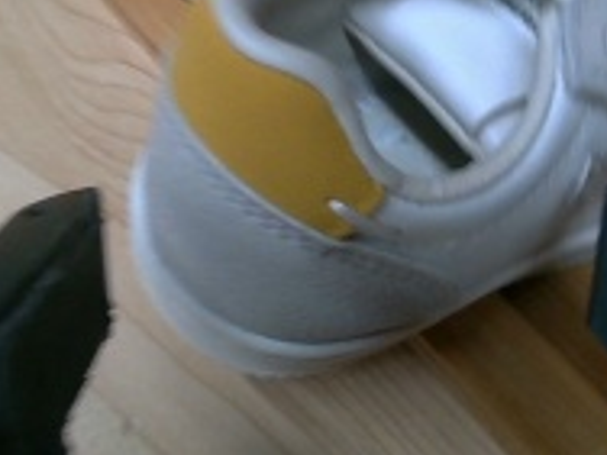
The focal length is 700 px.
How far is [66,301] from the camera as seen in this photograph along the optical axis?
7.8cm

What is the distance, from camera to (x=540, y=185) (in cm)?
11.9

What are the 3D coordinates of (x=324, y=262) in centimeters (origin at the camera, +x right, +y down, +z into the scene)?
(0.4, 0.6, 12.1)

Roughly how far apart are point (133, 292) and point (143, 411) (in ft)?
0.086

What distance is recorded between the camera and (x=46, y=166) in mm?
169

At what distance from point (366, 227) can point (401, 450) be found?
0.187 ft

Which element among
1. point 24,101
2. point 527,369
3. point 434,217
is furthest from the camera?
point 24,101

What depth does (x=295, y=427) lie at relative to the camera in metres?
0.148

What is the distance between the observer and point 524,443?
0.148 m

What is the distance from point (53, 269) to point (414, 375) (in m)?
0.097

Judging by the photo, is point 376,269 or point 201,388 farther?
point 201,388

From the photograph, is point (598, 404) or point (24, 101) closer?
point (598, 404)

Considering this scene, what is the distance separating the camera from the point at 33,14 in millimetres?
189

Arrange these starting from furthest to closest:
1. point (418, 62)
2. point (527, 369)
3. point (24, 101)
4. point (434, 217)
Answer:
point (24, 101), point (527, 369), point (418, 62), point (434, 217)

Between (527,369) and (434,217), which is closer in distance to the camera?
(434,217)

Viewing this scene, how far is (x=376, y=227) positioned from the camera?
0.373 ft

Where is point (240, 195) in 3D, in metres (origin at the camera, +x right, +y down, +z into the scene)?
(-0.010, -0.005, 0.114)

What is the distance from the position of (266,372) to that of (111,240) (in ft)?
0.161

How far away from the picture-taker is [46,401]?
73 mm

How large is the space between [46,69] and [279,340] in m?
0.102

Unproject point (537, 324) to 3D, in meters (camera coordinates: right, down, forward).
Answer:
(0.052, 0.021, 0.159)

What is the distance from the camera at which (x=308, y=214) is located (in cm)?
11.5

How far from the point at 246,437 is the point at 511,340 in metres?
0.061
